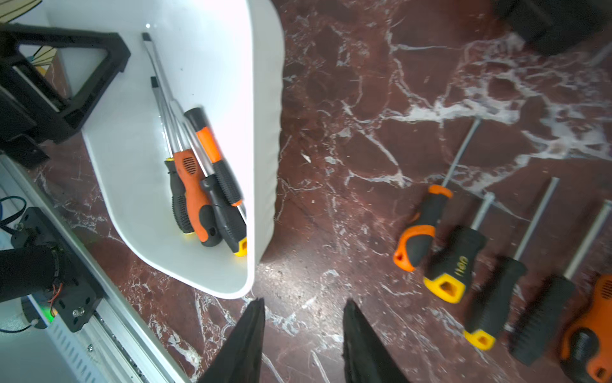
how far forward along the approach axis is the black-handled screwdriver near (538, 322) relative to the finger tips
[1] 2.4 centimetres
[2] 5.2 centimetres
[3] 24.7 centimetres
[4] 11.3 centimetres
[2]

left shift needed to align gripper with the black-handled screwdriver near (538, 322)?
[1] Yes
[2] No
[2]

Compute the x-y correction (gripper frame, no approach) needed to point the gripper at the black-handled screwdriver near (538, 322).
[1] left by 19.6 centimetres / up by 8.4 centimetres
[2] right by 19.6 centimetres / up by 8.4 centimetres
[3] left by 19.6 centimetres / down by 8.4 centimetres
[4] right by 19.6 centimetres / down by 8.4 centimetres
[4]

